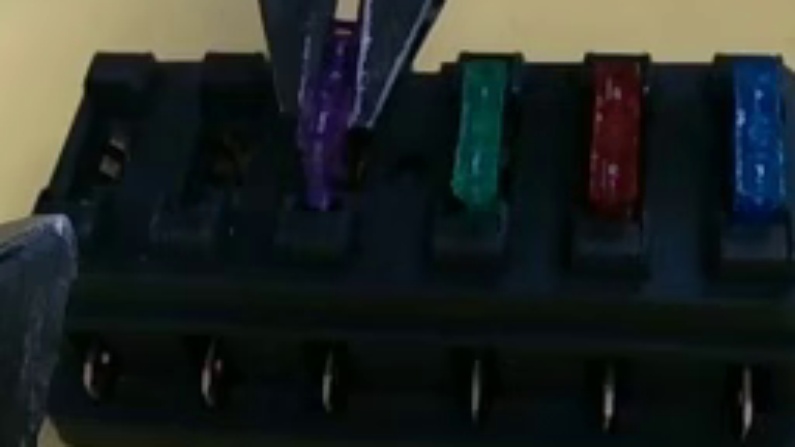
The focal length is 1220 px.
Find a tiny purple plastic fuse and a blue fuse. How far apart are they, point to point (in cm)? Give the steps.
Tiny purple plastic fuse: pixel (327, 107), depth ≈ 13.9 cm
Blue fuse: pixel (756, 76), depth ≈ 14.0 cm
Difference in the image plane ≈ 4.9 cm
Depth difference = 14.0 − 13.9 = 0.1 cm
Total distance = √(difference in the image plane² + depth difference²) = √(4.9² + 0.1²) = 4.9 cm
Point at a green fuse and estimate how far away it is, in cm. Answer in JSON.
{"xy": [486, 76], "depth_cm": 14.4}
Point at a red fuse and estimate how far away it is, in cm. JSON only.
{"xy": [616, 76], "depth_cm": 14.3}
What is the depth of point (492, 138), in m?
0.140
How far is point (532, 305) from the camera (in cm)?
13.3
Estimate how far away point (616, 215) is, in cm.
13.4
